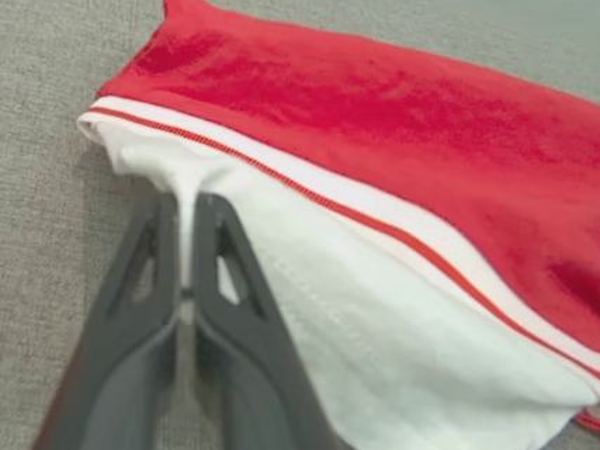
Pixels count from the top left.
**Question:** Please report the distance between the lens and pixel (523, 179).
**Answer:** Approx. 23.6 centimetres.

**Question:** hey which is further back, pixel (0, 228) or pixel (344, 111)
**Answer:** Pixel (344, 111).

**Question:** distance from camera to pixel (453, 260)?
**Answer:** Approx. 19.0 centimetres.

